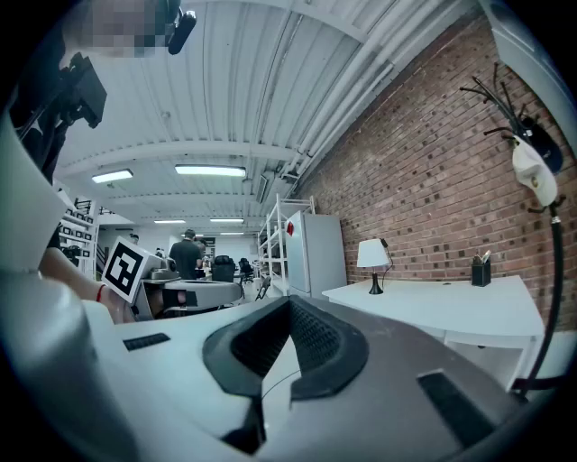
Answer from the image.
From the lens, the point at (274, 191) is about 3.1 m away.
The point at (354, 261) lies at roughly 1.5 m from the camera.
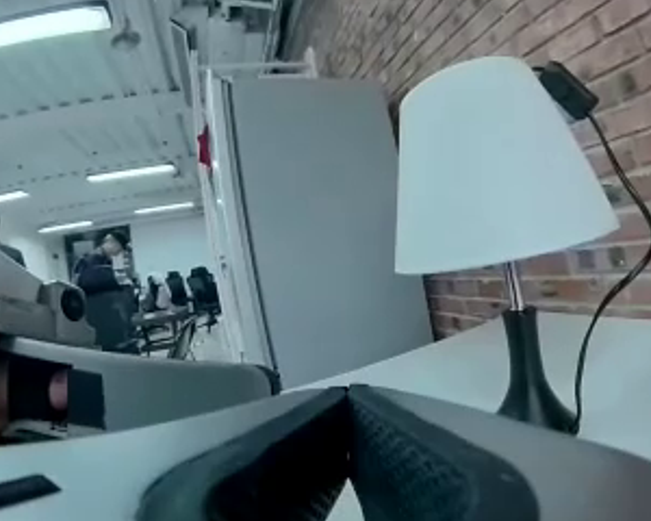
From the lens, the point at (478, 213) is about 0.2 m away.
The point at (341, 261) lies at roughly 0.9 m from the camera.
